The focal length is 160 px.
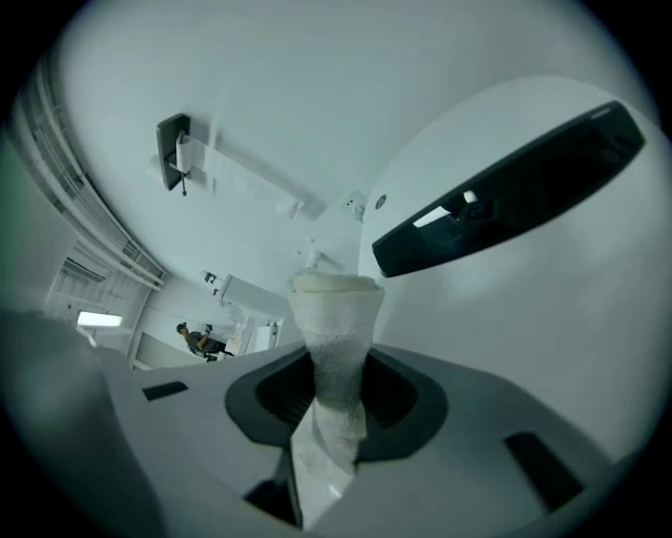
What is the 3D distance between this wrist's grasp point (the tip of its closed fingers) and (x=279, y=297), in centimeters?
73.6

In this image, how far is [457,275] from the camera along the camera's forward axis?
0.338ft

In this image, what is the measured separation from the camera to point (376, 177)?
375 millimetres

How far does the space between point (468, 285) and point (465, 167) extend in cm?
9.4

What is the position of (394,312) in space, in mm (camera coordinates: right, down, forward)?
(54, 42, 141)

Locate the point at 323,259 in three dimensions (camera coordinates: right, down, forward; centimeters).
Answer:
(-6.4, -4.3, 79.0)

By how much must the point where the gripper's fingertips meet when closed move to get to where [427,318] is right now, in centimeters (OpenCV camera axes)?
(7.9, -1.2, 0.6)

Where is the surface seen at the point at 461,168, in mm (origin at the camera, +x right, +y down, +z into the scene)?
(102, -81, 98)

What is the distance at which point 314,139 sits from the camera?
0.316m

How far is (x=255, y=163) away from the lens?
0.389 metres

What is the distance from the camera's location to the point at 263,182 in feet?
1.285

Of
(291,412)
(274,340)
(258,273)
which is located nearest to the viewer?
(291,412)

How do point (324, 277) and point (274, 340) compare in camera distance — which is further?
point (274, 340)

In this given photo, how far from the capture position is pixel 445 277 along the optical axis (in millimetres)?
110

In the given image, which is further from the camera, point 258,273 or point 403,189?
point 258,273

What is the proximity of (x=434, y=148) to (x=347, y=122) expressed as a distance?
9.26 inches

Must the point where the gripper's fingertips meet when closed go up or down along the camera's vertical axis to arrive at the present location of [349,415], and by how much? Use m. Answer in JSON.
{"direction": "down", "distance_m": 0.048}

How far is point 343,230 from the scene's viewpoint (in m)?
0.583

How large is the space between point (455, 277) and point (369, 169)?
1.190 feet

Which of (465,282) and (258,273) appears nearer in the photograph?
(465,282)

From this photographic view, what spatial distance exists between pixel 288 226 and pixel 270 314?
0.428 meters

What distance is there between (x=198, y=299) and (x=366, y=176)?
400.8 centimetres

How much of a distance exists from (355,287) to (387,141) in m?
0.368

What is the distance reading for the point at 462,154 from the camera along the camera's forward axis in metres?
0.102

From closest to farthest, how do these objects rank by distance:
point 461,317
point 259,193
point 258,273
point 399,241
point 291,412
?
point 291,412 → point 461,317 → point 399,241 → point 259,193 → point 258,273

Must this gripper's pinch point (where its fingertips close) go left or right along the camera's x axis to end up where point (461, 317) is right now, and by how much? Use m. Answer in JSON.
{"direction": "right", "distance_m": 0.094}

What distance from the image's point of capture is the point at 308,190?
0.456 meters
